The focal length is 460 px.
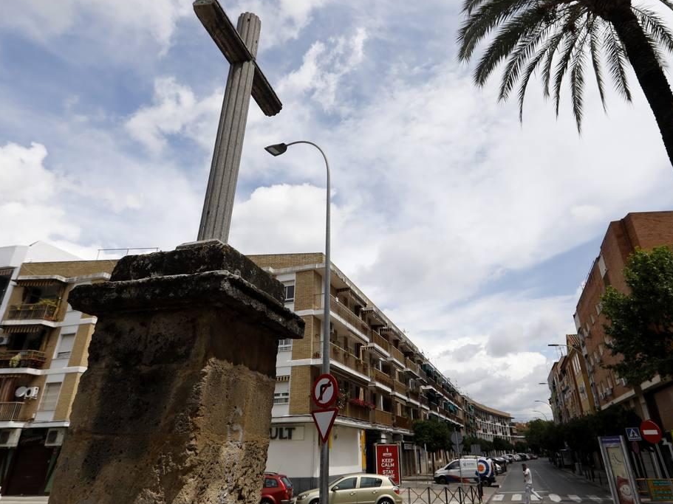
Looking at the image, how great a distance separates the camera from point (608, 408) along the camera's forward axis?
111 ft

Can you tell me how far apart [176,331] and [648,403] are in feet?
112

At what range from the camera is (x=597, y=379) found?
139 ft

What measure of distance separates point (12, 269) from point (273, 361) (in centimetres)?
3418

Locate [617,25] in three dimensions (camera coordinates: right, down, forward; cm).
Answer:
(544, -439, 849)

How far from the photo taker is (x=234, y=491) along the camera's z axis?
2.20 m

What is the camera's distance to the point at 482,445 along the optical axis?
250 feet

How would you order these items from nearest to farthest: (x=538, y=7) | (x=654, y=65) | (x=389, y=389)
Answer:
(x=654, y=65)
(x=538, y=7)
(x=389, y=389)

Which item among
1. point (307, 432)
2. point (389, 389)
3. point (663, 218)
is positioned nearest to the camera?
point (307, 432)

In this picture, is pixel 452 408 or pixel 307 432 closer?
pixel 307 432

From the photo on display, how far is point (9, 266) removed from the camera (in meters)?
30.4

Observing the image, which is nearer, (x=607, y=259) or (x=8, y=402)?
(x=8, y=402)

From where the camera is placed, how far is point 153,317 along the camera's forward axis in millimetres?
2215

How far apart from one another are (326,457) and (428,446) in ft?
118

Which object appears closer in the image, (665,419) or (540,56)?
(540,56)

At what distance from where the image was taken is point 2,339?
94.4 ft

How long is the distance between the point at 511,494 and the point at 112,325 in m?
30.0

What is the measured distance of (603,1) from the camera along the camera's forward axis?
8587 millimetres

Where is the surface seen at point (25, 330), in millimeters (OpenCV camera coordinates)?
(-18763, 4652, 28916)

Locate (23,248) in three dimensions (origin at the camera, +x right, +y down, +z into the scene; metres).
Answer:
(-20.47, -0.33, 31.05)

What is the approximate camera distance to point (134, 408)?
6.81ft

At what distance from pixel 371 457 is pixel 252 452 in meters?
32.5

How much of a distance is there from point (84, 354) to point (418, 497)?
20691mm
